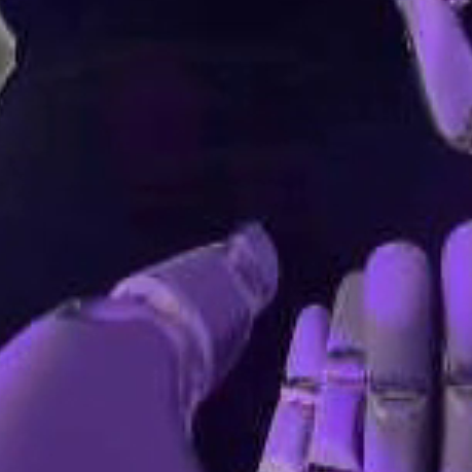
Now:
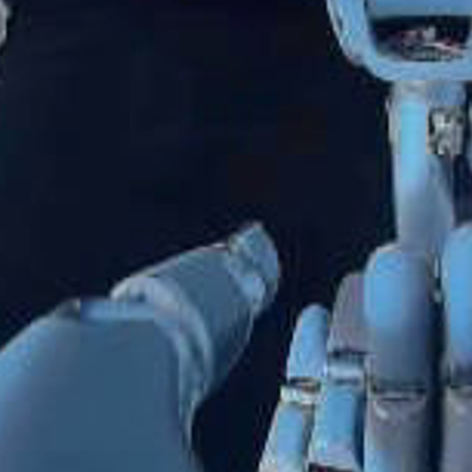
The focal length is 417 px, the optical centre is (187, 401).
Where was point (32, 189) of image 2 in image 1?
[45, 221]
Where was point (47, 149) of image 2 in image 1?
[59, 180]
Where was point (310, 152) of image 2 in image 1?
[325, 175]
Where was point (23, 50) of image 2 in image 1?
[32, 82]
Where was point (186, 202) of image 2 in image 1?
[201, 230]
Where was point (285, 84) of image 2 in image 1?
[297, 107]
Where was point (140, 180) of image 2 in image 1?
[154, 209]
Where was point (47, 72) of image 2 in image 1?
[57, 102]
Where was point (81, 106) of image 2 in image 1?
[92, 136]
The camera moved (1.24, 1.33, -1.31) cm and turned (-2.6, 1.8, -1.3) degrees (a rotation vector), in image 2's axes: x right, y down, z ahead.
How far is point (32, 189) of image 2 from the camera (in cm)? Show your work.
Same point in image 1: (45, 221)
Lens distortion: too large to triangulate
Depth by eye ≈ 98.3 cm
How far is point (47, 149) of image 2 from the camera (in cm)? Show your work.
Same point in image 1: (59, 180)
Lens distortion: too large to triangulate
Depth by eye ≈ 100.6 cm
